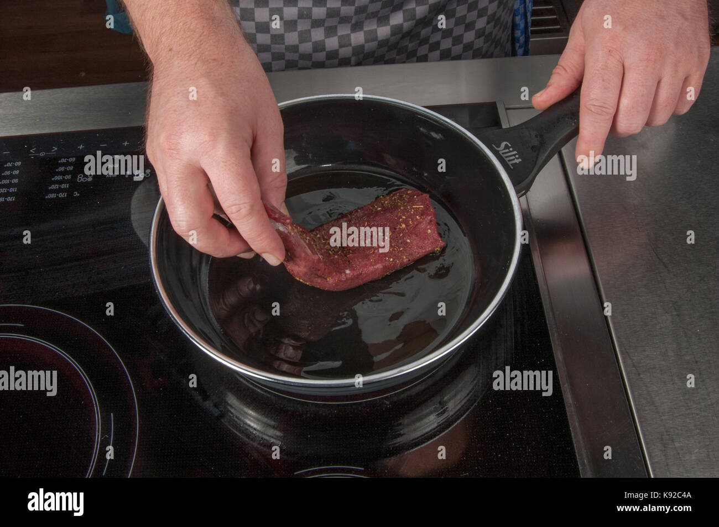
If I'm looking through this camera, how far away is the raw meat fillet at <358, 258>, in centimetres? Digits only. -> 53.5
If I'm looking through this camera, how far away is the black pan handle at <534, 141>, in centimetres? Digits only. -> 51.4
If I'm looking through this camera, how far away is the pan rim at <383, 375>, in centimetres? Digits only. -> 43.5
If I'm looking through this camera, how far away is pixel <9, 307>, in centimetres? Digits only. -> 52.4
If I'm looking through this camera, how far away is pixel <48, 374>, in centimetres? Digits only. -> 49.6
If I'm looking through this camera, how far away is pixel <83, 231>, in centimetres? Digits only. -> 55.5
